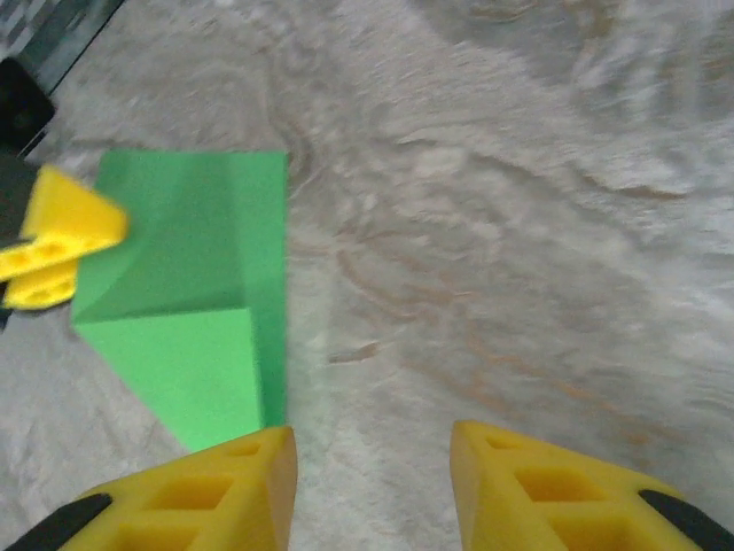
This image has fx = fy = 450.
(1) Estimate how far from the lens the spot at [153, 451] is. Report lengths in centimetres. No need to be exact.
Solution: 23 cm
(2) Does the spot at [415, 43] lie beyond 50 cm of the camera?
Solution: No
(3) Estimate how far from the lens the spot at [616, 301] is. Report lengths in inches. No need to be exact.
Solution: 6 in
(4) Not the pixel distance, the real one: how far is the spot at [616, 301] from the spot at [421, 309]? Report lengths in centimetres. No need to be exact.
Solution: 7 cm
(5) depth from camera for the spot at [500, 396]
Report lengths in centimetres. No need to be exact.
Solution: 16 cm
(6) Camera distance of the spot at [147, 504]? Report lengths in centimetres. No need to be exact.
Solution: 6 cm
